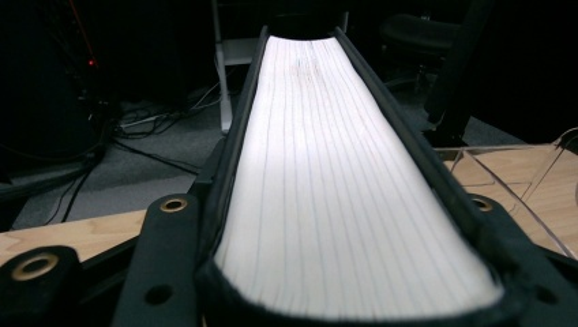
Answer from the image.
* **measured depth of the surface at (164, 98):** 161.1 cm
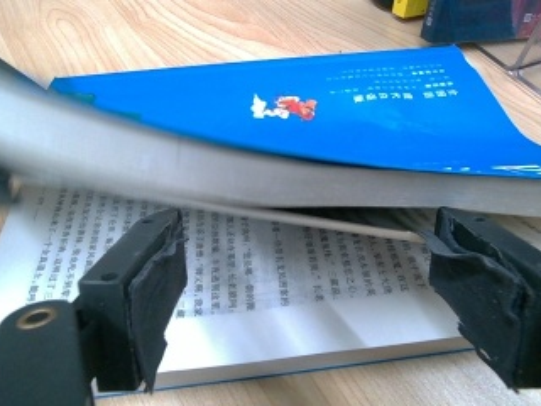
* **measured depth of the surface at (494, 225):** 8.2 cm
